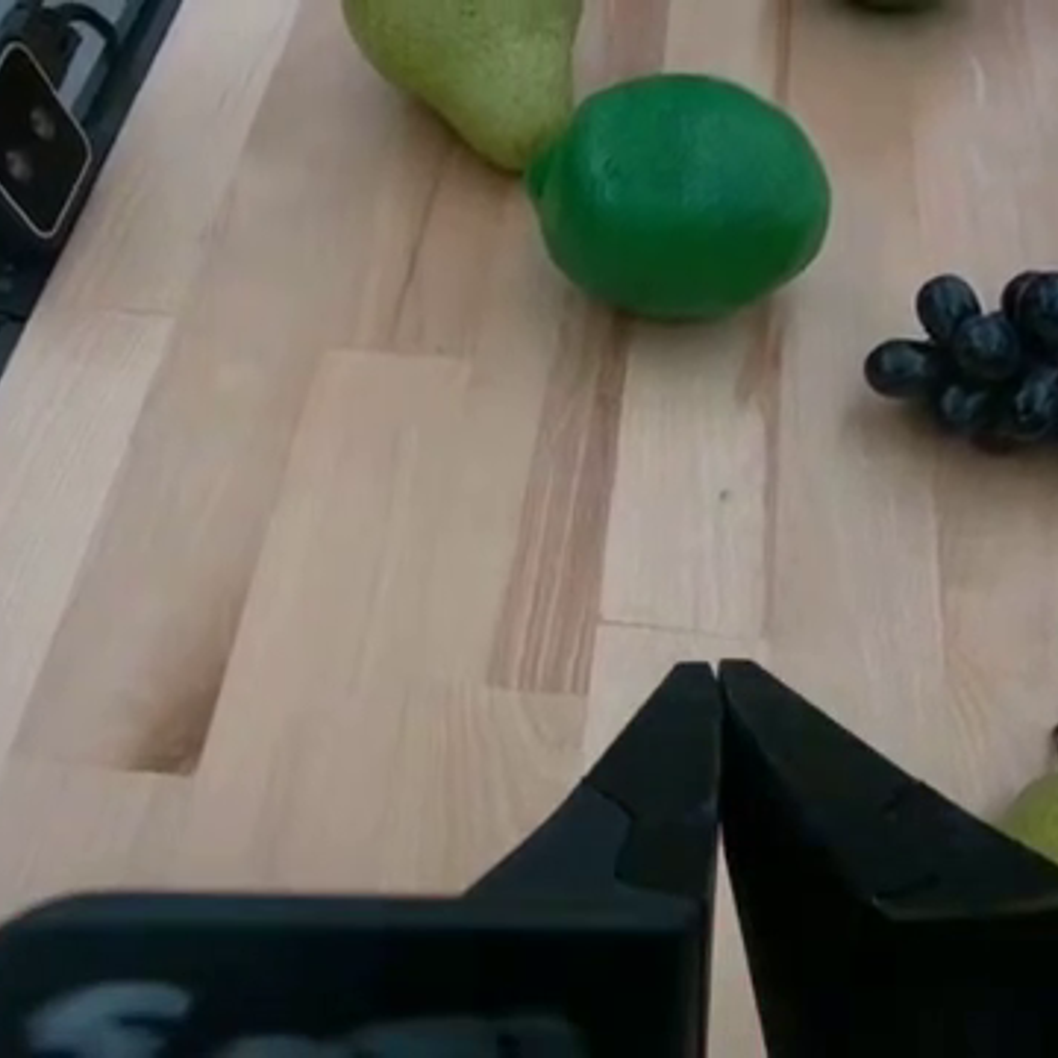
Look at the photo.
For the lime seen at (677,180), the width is 8 centimetres.
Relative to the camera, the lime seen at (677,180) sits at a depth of 25 centimetres.
